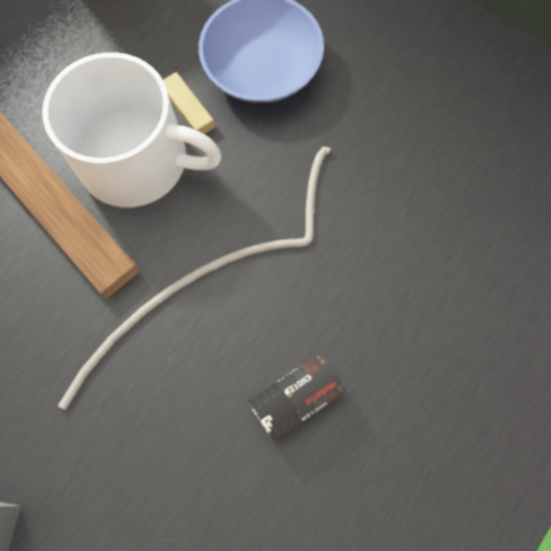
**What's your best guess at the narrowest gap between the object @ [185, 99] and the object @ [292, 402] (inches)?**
8

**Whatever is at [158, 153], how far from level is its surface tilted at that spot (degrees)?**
90

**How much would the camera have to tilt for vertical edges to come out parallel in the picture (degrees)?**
72

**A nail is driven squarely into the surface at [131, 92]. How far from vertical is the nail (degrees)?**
90

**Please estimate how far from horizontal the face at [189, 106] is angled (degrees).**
0

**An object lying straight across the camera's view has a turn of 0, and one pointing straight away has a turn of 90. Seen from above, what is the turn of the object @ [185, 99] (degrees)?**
55

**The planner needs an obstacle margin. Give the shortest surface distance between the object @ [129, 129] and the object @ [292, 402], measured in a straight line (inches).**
6

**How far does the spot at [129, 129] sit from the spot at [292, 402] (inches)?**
10

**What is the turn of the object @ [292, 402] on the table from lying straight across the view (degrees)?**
33

